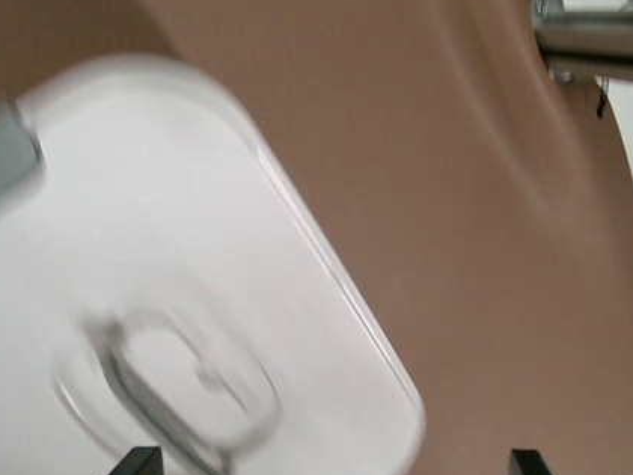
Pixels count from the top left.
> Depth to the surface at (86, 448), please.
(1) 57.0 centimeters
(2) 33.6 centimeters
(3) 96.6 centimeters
(2) 33.6 centimeters
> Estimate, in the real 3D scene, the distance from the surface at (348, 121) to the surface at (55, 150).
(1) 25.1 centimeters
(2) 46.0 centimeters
(1) 25.1 centimeters
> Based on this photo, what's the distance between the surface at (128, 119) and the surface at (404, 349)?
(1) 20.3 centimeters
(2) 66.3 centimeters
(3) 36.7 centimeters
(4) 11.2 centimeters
(3) 36.7 centimeters
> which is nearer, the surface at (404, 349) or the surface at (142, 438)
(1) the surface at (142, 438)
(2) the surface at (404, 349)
(1) the surface at (142, 438)
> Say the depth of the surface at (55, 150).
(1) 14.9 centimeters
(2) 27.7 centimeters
(2) 27.7 centimeters
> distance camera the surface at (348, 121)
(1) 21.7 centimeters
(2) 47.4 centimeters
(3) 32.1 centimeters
(2) 47.4 centimeters
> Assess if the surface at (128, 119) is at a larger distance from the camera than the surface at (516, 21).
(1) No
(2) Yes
(1) No
